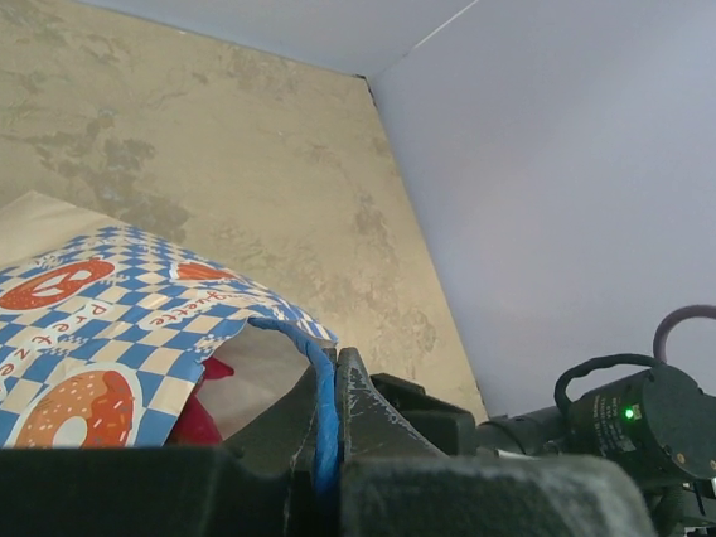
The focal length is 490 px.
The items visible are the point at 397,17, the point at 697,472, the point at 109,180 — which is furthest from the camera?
the point at 397,17

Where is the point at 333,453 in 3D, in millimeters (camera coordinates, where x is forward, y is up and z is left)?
(74, -28, 4)

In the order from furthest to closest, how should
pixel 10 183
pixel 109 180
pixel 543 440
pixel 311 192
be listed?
pixel 311 192, pixel 109 180, pixel 10 183, pixel 543 440

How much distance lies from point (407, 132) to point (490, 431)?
31.49 inches

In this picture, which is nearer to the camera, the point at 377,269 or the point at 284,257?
the point at 284,257

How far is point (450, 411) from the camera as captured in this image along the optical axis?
233mm

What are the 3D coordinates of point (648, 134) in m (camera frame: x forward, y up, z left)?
(0.728, 0.202, -0.438)

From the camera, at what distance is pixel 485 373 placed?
3.093ft

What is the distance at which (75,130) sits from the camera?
0.52m

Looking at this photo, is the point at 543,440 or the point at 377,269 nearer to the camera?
the point at 543,440

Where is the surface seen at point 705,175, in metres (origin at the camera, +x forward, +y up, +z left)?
(0.687, 0.132, -0.497)

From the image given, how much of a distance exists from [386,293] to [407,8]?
0.49m

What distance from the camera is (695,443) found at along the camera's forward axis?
23.2 centimetres

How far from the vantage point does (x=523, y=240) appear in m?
0.87

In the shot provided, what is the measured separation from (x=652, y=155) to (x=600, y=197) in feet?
0.31

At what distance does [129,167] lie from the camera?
54.6 cm

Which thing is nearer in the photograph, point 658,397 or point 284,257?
point 658,397

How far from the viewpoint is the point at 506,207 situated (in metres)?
0.88

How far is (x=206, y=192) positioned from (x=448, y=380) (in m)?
0.51

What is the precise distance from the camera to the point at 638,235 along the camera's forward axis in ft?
2.47

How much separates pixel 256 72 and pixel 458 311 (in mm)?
564

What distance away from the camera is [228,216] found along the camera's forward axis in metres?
0.63

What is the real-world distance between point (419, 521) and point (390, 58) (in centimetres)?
103.8
